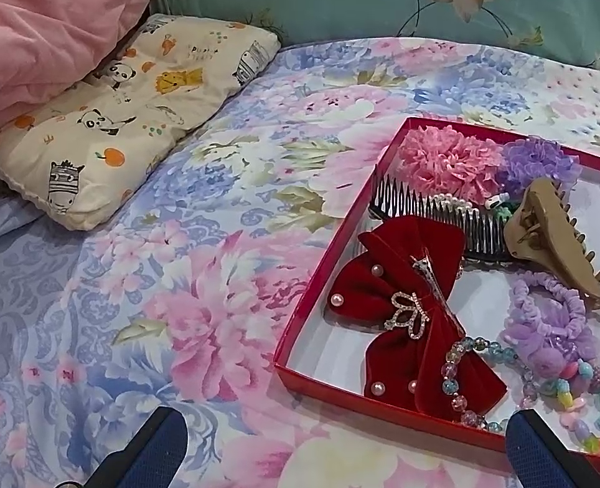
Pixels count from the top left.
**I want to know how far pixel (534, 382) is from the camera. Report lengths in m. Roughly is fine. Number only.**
0.18

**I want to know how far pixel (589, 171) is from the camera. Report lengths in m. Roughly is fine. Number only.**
0.29

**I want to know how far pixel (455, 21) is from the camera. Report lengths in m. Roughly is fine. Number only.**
0.47

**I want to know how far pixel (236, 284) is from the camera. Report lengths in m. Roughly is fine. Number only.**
0.28

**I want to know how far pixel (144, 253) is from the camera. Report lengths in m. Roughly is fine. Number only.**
0.33

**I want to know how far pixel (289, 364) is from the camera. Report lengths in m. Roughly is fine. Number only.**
0.21

